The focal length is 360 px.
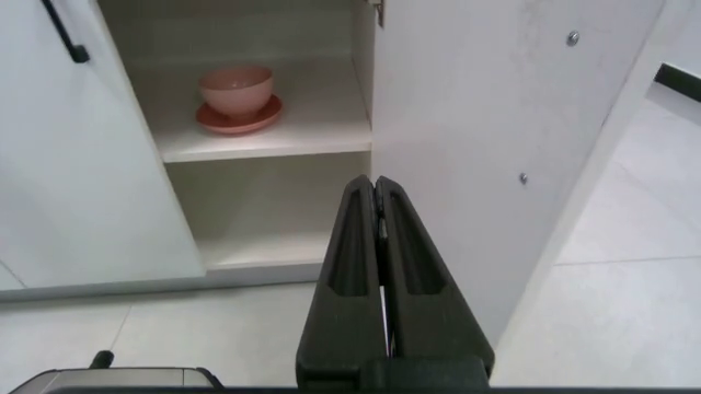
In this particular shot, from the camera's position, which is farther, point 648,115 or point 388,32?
point 648,115

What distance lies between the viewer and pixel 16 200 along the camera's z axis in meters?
0.628

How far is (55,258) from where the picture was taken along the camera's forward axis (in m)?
0.720

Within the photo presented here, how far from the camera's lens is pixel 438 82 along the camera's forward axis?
0.353m

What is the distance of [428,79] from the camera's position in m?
0.374

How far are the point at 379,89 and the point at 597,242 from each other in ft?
2.634

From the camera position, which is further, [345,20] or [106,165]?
[345,20]

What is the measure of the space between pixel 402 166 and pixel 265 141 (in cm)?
27.3

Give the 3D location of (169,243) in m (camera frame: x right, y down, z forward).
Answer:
(-0.357, 0.086, 0.705)

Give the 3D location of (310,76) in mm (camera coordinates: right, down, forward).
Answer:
(-96, -296, 860)

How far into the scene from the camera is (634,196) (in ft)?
3.576

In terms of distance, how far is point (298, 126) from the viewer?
2.221 ft

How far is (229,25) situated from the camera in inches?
36.28

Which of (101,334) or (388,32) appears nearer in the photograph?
(388,32)

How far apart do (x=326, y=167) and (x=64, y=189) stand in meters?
0.580

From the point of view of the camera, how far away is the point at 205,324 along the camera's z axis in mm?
806

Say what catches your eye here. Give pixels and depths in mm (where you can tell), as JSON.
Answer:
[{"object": "red plate", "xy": [238, 116], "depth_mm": 674}, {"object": "pink bowl", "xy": [237, 89]}]

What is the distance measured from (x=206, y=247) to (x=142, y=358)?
0.255m
